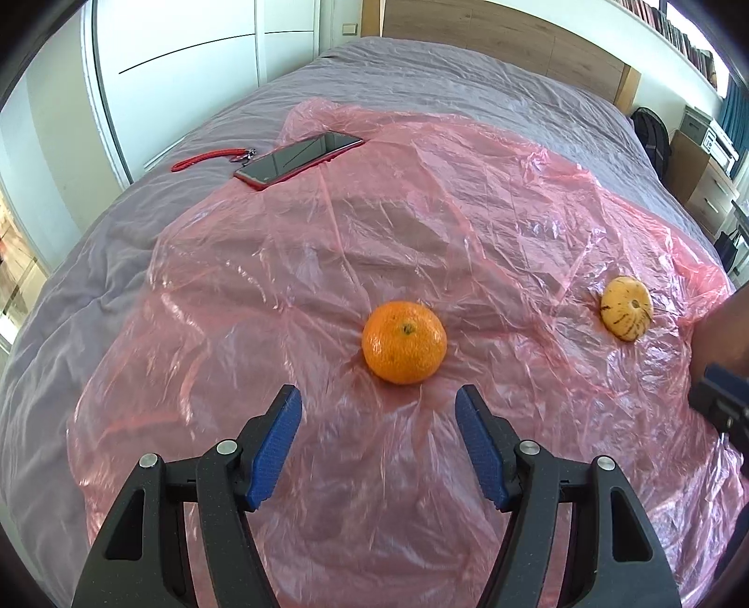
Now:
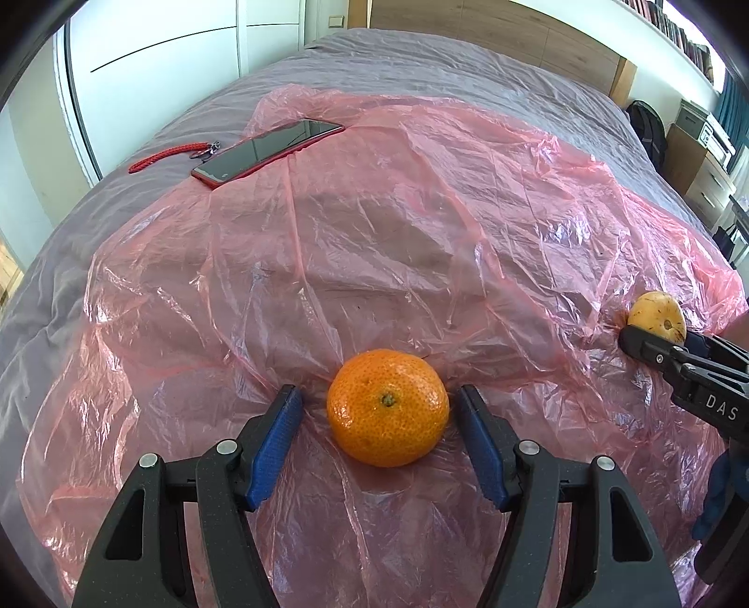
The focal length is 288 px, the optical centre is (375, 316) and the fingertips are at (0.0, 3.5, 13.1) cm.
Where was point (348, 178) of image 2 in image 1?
[371, 185]
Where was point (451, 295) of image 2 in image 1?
[447, 270]
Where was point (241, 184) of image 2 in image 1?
[285, 186]
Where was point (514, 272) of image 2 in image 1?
[494, 256]
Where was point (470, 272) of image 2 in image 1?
[460, 255]
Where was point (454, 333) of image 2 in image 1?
[448, 296]
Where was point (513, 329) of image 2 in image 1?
[492, 295]
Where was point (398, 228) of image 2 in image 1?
[409, 223]
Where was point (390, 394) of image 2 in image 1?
[409, 325]
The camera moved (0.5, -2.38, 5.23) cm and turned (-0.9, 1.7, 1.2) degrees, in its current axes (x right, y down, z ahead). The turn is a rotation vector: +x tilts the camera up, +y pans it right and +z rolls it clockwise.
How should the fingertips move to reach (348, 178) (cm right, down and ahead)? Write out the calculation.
In image 1: (371, 185)
Lens distortion: too large to triangulate
Estimated depth: about 16.9 cm
Right of the camera: about -1.7 cm
Down from the camera: about -8.8 cm
Offset = (right, down, depth) - fingertips = (-1.7, -8.8, 16.9) - (0.0, 3.5, 13.1) = (-1.7, -12.3, 3.8) cm
If I closed now, would that point be between the fingertips? no
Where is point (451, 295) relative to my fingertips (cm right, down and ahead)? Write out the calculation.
In image 1: (447, 270)
Lens distortion: small
Without the rotation = (447, 270) rotated by (0.9, -1.7, -1.2) degrees = (437, 264)
Parallax in y = 264 - 295 = -31 px
Pixels from centre = 264 - 316 = -52 px
Depth = (focal length * move down - pixels from centre * move ahead) / parallax = (288 * (-2.38) - (-52) * 5.23) / (-31) = (-685.44 - (-271.96)) / (-31) = -413.48 / (-31) = 13.3 cm
Right of the camera = (x - centre x) * depth / focal length = (451 - 375) * 13.3 / 288 = 3.5 cm
Down from the camera = (y - centre y) * depth / focal length = (295 - 316) * 13.3 / 288 = -1.0 cm
Offset = (right, down, depth) - fingertips = (3.5, -1.0, 13.3) - (0.0, 3.5, 13.1) = (3.5, -4.5, 0.2) cm
If I closed now, would that point be between the fingertips? no
